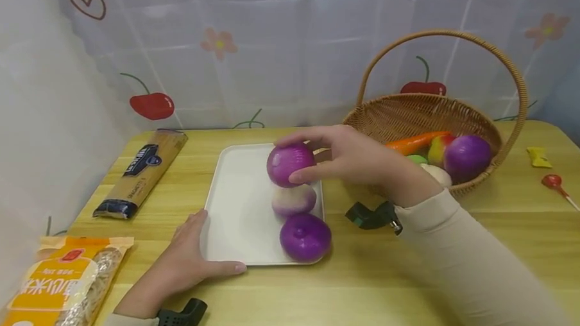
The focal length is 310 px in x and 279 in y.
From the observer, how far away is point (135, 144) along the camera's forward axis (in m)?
0.716

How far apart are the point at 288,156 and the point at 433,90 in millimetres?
423

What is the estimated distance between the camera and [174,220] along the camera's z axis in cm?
58.5

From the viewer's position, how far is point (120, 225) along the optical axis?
0.575 metres

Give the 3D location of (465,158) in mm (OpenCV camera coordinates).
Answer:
(283, -8, 488)

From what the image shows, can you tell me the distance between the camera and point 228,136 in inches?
29.62

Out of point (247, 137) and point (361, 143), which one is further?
point (247, 137)

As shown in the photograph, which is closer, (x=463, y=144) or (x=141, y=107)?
(x=463, y=144)

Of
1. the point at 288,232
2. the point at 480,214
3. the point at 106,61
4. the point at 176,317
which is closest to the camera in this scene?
the point at 176,317

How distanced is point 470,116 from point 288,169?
39.3 cm

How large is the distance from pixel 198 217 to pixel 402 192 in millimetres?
347

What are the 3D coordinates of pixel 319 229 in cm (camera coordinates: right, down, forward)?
(4.5, 11.2, 47.5)

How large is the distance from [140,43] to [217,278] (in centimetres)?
51.0

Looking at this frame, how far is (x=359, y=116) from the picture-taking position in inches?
23.29

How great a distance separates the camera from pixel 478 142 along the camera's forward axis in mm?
484

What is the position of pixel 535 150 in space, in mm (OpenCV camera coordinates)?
(499, -29, 615)

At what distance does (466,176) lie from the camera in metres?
0.498

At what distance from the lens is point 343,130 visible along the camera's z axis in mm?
378

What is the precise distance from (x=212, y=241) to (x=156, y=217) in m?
0.134

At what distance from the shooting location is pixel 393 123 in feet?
2.093

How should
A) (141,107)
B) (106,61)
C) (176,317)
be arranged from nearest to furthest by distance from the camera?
1. (176,317)
2. (106,61)
3. (141,107)

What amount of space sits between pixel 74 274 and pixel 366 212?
1.454 ft

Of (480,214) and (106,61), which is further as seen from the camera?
(106,61)
